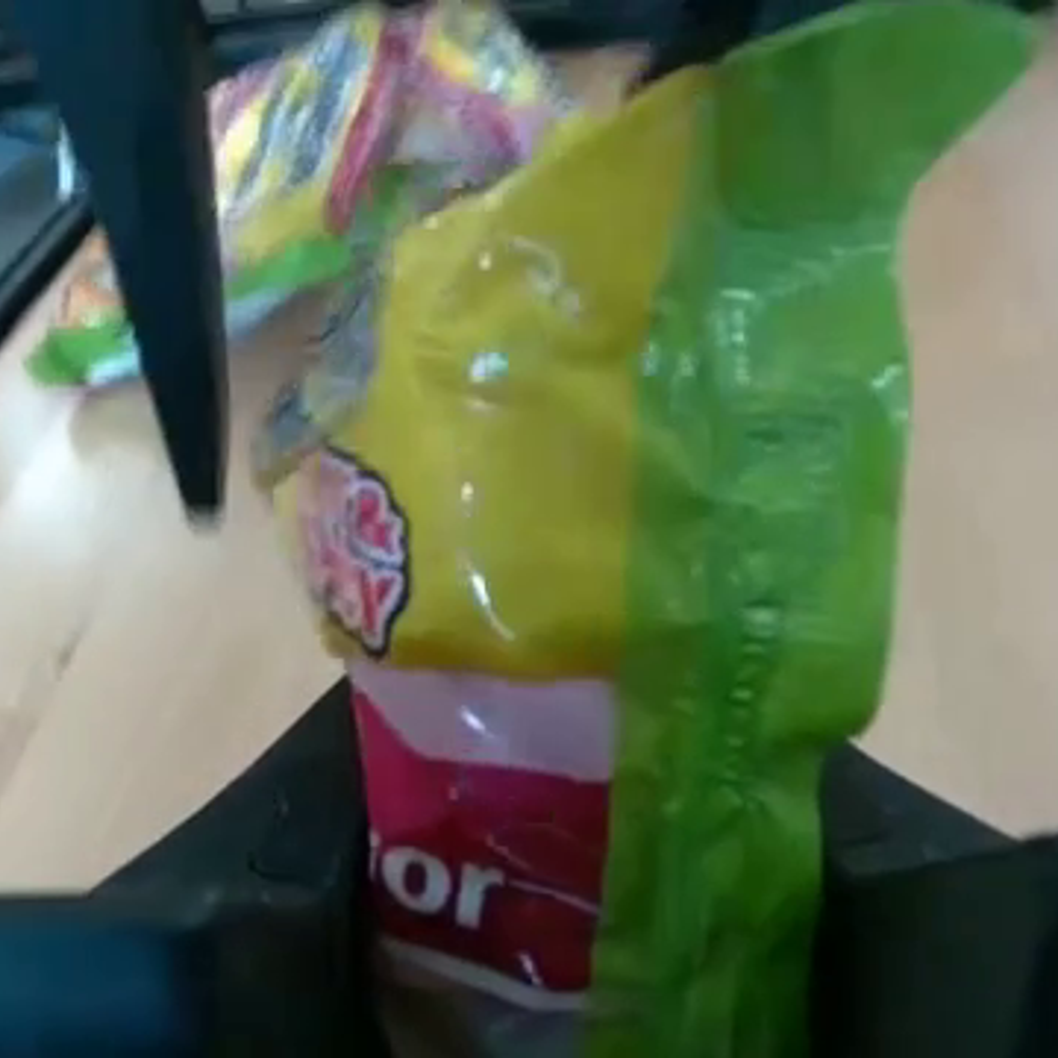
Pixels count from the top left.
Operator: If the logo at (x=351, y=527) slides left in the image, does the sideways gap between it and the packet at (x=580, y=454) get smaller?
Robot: No.
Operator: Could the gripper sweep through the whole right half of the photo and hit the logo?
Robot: No.
